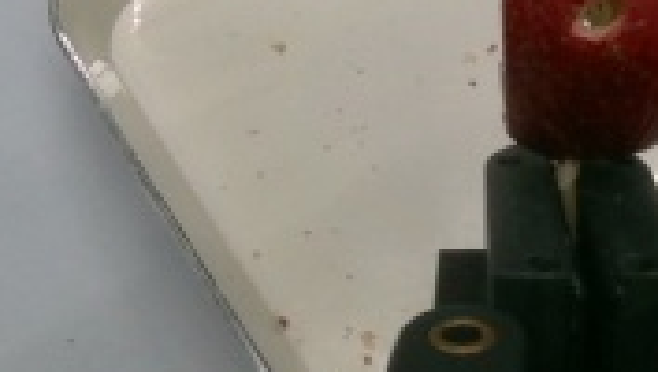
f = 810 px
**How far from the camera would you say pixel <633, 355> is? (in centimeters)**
The camera is 7.1 cm from pixel <633, 355>.

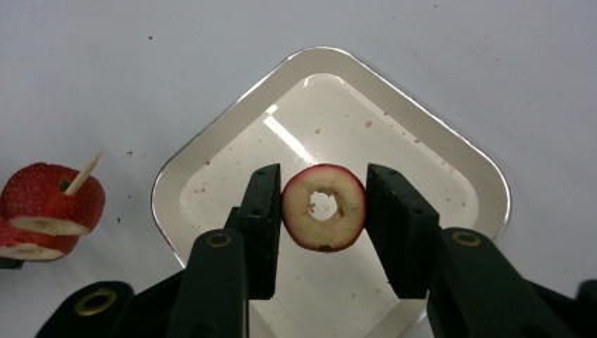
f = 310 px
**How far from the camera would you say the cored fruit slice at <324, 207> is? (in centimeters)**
The camera is 17.1 cm from the cored fruit slice at <324, 207>.

